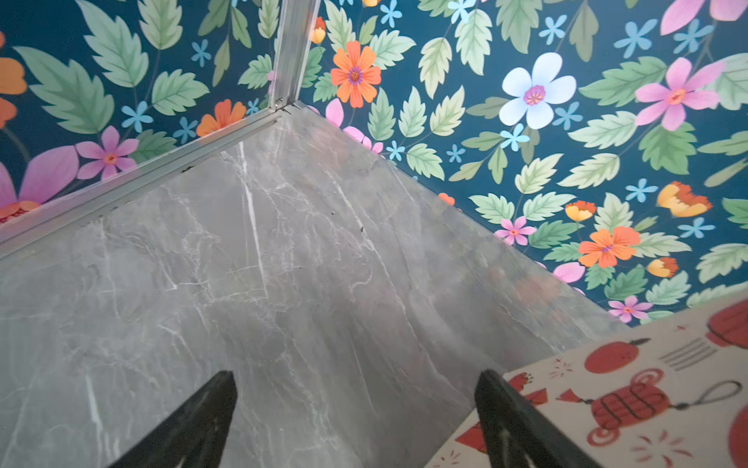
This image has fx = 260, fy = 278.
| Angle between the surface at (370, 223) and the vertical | 90° |
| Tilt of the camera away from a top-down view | 48° |
